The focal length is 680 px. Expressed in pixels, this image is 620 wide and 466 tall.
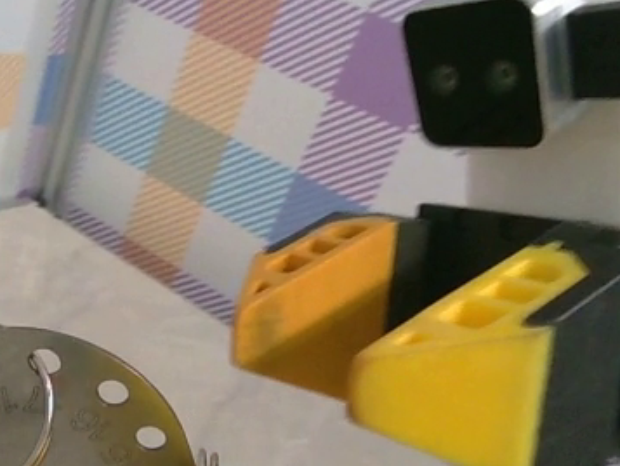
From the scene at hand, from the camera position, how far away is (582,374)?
0.15 m

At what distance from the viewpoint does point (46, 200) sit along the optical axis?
0.85 metres

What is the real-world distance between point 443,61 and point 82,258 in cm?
60.0

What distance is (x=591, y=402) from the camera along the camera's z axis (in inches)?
6.02

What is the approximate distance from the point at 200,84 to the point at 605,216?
0.63 metres

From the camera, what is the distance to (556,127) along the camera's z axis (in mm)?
193

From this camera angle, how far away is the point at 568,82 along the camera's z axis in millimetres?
191

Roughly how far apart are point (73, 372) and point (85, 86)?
30.11 inches

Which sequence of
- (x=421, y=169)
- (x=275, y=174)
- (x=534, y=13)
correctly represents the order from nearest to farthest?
(x=534, y=13) → (x=421, y=169) → (x=275, y=174)

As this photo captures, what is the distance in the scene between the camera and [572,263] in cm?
16.4

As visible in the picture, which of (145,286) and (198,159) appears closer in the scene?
(145,286)

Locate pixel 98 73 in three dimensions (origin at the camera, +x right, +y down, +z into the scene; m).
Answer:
(-0.255, -0.192, 0.808)

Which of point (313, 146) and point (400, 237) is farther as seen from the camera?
point (313, 146)

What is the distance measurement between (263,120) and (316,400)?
307mm

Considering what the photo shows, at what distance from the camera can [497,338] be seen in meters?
0.14

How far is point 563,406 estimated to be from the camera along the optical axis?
0.14 metres

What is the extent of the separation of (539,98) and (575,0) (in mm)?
24

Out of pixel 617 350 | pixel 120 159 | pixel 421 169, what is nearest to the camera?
pixel 617 350

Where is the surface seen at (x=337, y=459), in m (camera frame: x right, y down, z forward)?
(0.024, 0.202, 0.605)

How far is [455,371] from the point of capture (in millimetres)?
137

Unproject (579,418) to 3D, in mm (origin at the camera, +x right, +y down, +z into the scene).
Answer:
(56, 39, 150)

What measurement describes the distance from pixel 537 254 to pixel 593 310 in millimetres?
26

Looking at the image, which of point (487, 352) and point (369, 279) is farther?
point (369, 279)
